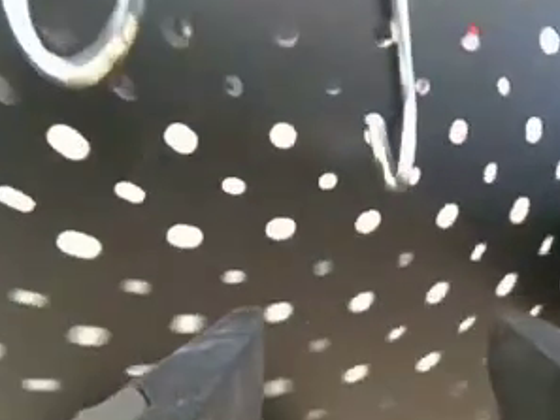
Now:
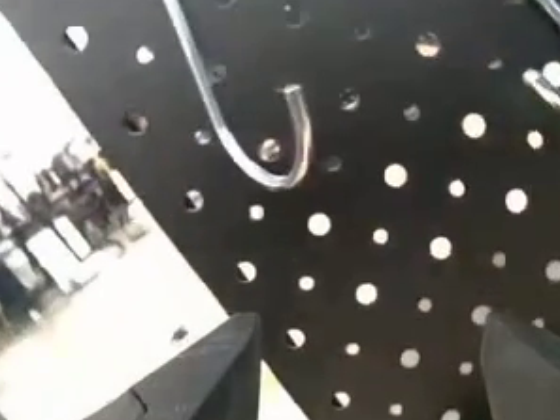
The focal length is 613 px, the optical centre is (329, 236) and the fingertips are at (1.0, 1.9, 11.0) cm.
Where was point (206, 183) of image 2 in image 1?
out of view
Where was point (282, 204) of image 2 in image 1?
[38, 96]
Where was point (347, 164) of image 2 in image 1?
[138, 97]
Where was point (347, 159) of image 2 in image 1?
[141, 91]
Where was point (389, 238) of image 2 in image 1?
[142, 199]
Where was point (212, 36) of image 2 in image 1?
out of view
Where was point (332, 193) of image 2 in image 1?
[101, 117]
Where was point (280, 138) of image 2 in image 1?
[79, 23]
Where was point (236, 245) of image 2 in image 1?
out of view
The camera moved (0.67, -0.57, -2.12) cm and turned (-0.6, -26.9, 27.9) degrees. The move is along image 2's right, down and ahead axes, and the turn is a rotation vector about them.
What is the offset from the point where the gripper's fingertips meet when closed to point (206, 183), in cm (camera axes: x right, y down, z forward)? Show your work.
In image 1: out of view, so can't triangulate
Estimated depth ~ 16.8 cm
Right of the camera = (x - centre x) * depth / focal length = (206 - 329) * 16.8 / 613 = -3.4 cm
Down from the camera = (y - centre y) * depth / focal length = (183 - 236) * 16.8 / 613 = -1.5 cm
Offset = (right, down, depth) - fingertips = (-3.4, -1.5, 16.8) - (1.0, 1.9, 11.0) = (-4.4, -3.4, 5.8) cm
Would closing now pinch that exact spot? no
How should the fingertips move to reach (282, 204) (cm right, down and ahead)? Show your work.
In image 1: (38, 96)
Lens distortion: small
Without the rotation = (38, 96) rotated by (0.6, 26.9, -27.9) degrees = (306, 176)
Disparity in y = 176 - 204 = -28 px
Pixels from centre = 176 - 236 = -60 px
Depth = (focal length * move down - pixels from centre * move ahead) / disparity = (613 * (-0.57) - (-60) * (-2.12)) / (-28) = (-349.41 - 127.2) / (-28) = -476.61 / (-28) = 17.0 cm
Right of the camera = (x - centre x) * depth / focal length = (282 - 329) * 17.0 / 613 = -1.3 cm
Down from the camera = (y - centre y) * depth / focal length = (204 - 236) * 17.0 / 613 = -0.9 cm
Offset = (right, down, depth) - fingertips = (-1.3, -0.9, 17.0) - (1.0, 1.9, 11.0) = (-2.3, -2.8, 6.0) cm
Would closing now pinch that exact spot? no
